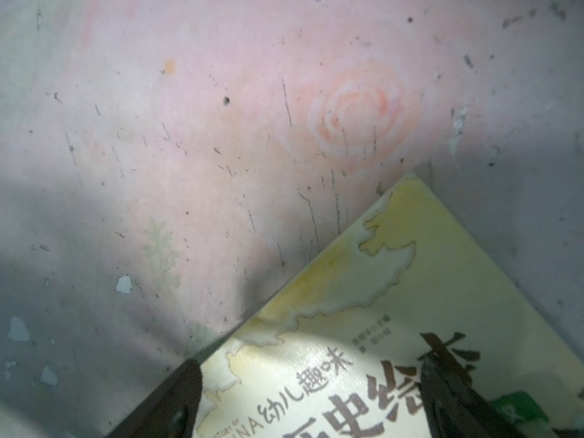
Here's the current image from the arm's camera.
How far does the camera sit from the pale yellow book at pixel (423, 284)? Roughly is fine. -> 0.09 m
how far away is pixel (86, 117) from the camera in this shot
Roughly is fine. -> 0.14 m
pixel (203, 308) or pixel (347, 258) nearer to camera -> pixel (347, 258)
